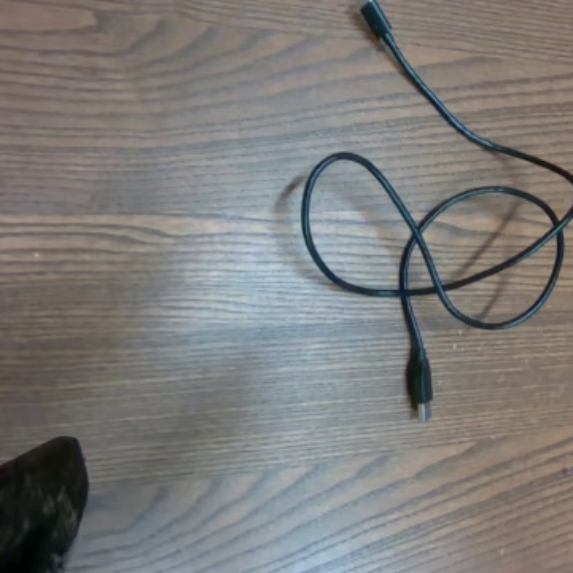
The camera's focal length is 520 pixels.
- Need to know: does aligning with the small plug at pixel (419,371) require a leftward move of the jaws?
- no
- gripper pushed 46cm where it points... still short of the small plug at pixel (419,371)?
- no
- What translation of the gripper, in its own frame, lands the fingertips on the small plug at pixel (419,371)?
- right: 5.1cm; down: 13.5cm; forward: 22.1cm
